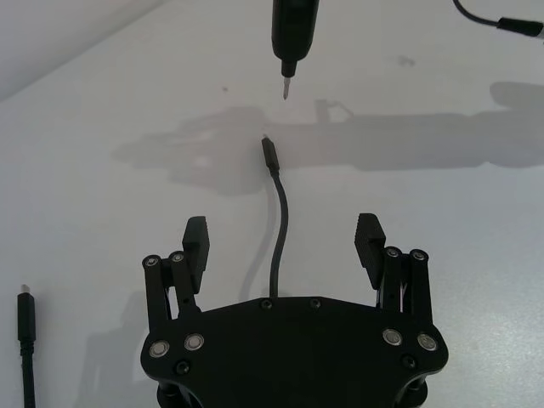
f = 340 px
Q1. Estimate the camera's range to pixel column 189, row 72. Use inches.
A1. 14

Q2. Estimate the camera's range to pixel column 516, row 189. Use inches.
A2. 10

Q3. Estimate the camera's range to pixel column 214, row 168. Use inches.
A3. 11

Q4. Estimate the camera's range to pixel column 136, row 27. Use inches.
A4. 17

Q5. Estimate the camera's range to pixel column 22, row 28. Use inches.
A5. 13

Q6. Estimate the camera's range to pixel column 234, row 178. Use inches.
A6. 11

